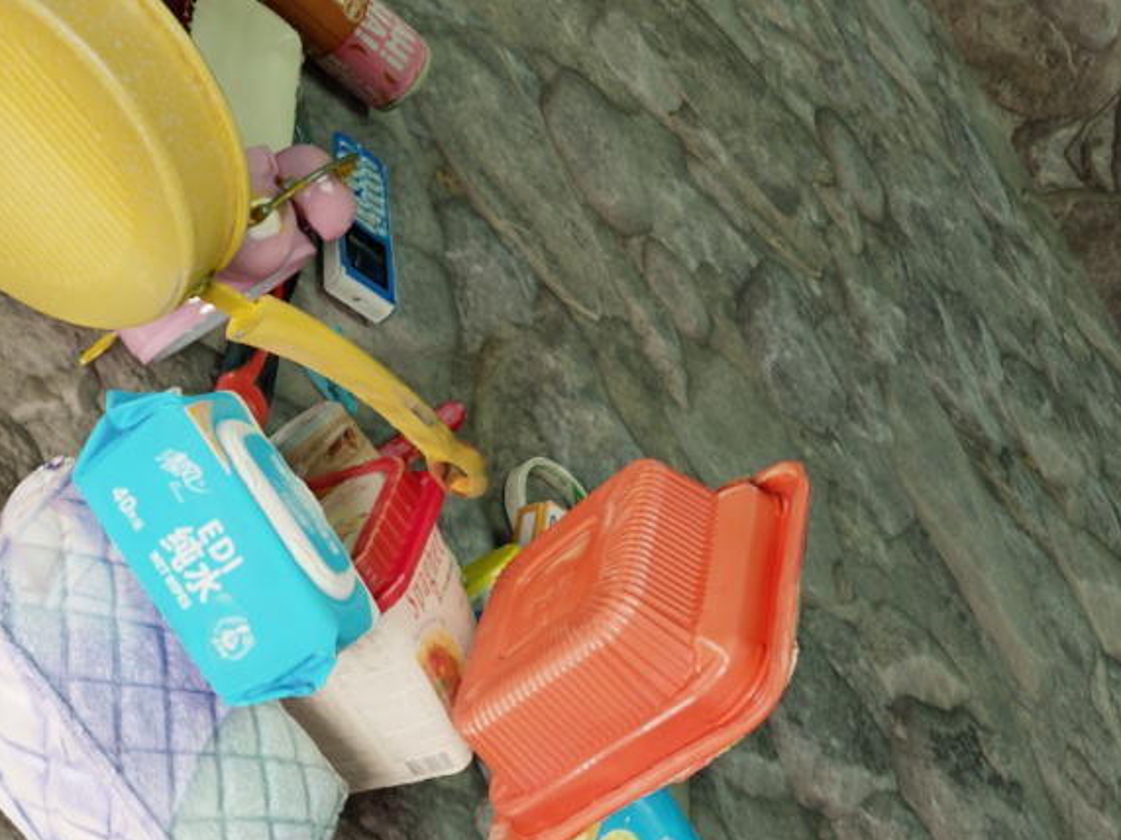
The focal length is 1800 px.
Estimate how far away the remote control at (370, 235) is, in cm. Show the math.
Edges: (348, 135), (362, 317)
True span across the line of sight: about 11.0 cm
Span in the image = sqrt((362 - 348)^2 + (317 - 135)^2) = 183 px
Distance = focal length * true span / span in the image = 1800 * 11.0 / 183 = 108.2 cm
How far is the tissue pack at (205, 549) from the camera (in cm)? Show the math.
Edges: (112, 392), (315, 692)
True span across the line of sight: about 14.6 cm
Span in the image = sqrt((315 - 112)^2 + (692 - 392)^2) = 362 px
Distance = focal length * true span / span in the image = 1800 * 14.6 / 362 = 72.6 cm
